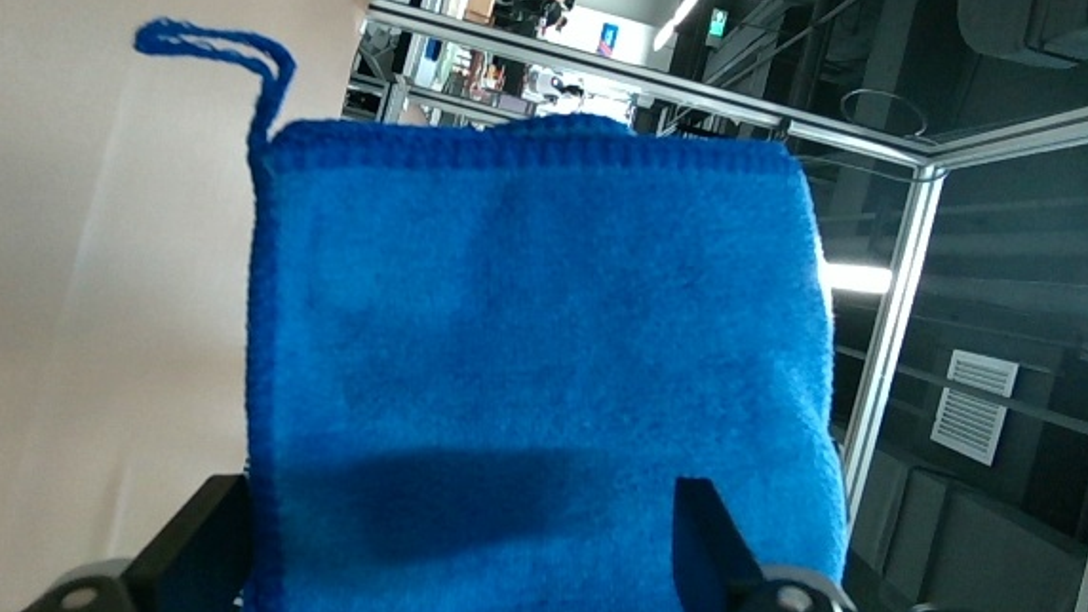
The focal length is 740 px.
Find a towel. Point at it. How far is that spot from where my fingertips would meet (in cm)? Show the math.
Where the fingertips would meet: pixel (461, 522), depth: about 16.4 cm
Towel: pixel (522, 325), depth: about 15.1 cm
Ahead = object depth - fingertip depth = 15.1 - 16.4 = -1.3 cm
Right of the fingertips: about 1.3 cm
Down from the fingertips: about -4.6 cm
Distance = sqrt(ahead^2 + right^2 + down^2) = sqrt((-1.3)^2 + 1.3^2 + (-4.6)^2) = 5.0 cm
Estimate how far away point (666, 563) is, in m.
0.152
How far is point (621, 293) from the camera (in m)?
0.153
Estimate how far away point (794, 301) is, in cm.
15.4
